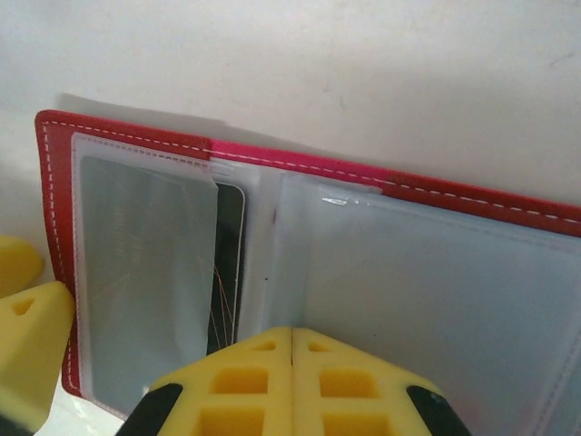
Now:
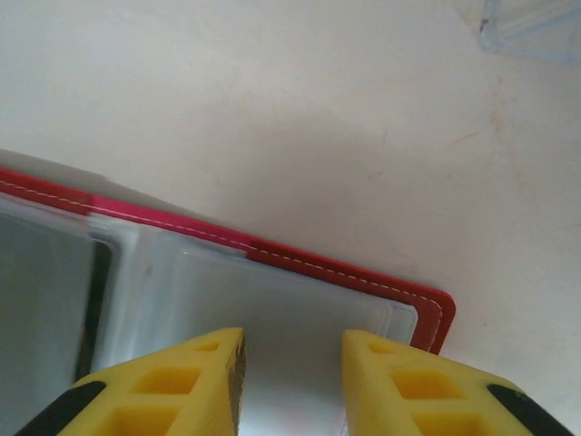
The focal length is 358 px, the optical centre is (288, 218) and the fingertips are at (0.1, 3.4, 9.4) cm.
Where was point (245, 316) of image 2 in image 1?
[390, 268]
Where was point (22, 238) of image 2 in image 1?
[154, 189]
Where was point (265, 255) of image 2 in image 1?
[407, 191]
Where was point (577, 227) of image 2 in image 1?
out of view
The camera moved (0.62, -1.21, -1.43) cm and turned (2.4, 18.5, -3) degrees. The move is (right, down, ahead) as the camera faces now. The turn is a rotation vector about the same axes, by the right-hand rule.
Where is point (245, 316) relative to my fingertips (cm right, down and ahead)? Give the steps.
In image 1: (390, 268)
Lens distortion: small
Without the rotation = (390, 268) rotated by (-2.4, -18.5, 3) degrees = (269, 284)
Disparity in y = 284 - 316 = -32 px
Pixels from centre = 284 - 218 = 66 px
Depth = (focal length * move down - pixels from centre * move ahead) / disparity = (358 * (-1.21) - 66 * (-1.43)) / (-32) = (-433.18 - (-94.38)) / (-32) = -338.8 / (-32) = 10.6 cm
Right of the camera = (x - centre x) * depth / focal length = (245 - 288) * 10.6 / 358 = -1.3 cm
Down from the camera = (y - centre y) * depth / focal length = (316 - 218) * 10.6 / 358 = 2.9 cm
From the fingertips = (right, down, depth) - fingertips = (-1.3, 2.9, 10.6) - (0.1, 3.4, 9.4) = (-1.4, -0.5, 1.2) cm
Between the fingers? maybe
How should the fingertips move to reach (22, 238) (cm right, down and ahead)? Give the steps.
In image 1: (154, 189)
Lens distortion: small
Without the rotation = (154, 189) rotated by (-2.4, -18.5, 3) degrees = (1, 188)
Disparity in y = 188 - 238 = -50 px
Pixels from centre = 188 - 218 = -30 px
Depth = (focal length * move down - pixels from centre * move ahead) / disparity = (358 * (-1.21) - (-30) * (-1.43)) / (-50) = (-433.18 - 42.9) / (-50) = -476.08 / (-50) = 9.5 cm
Right of the camera = (x - centre x) * depth / focal length = (22 - 288) * 9.5 / 358 = -7.1 cm
Down from the camera = (y - centre y) * depth / focal length = (238 - 218) * 9.5 / 358 = 0.5 cm
From the fingertips = (right, down, depth) - fingertips = (-7.1, 0.5, 9.5) - (0.1, 3.4, 9.4) = (-7.2, -2.9, 0.1) cm
Between the fingers? no
